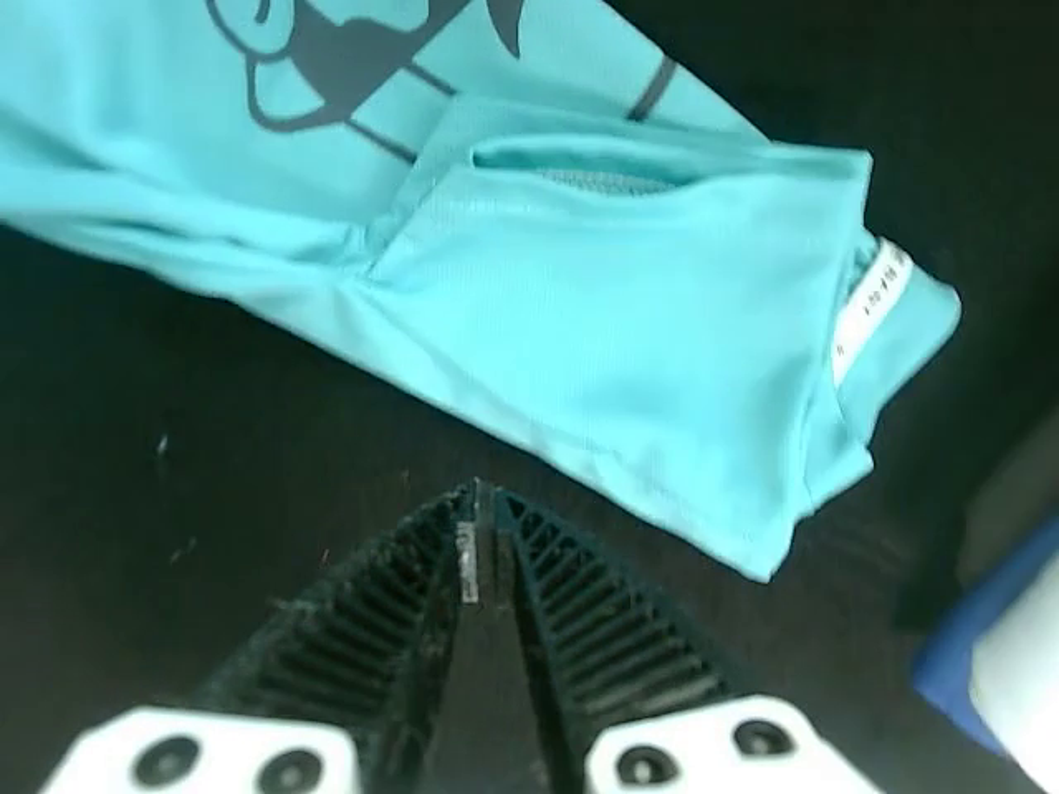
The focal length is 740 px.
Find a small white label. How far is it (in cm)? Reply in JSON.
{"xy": [864, 315], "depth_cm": 22.2}
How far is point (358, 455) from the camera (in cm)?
23.0
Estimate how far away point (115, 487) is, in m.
0.229
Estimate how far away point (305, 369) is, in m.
0.222
